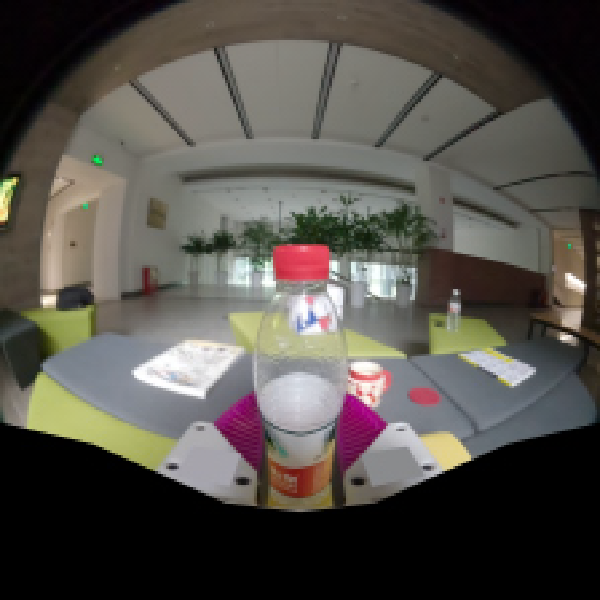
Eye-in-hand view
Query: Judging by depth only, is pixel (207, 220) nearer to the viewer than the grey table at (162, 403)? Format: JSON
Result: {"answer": false}
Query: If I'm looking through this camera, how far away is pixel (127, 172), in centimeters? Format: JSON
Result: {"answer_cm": 319.0}
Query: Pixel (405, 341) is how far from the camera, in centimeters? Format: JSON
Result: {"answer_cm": 218.7}
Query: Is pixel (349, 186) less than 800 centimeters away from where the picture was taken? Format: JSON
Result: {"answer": true}
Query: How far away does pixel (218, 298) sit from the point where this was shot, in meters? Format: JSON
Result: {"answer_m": 4.416}
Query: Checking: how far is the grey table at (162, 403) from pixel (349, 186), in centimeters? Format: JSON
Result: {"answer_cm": 632.7}
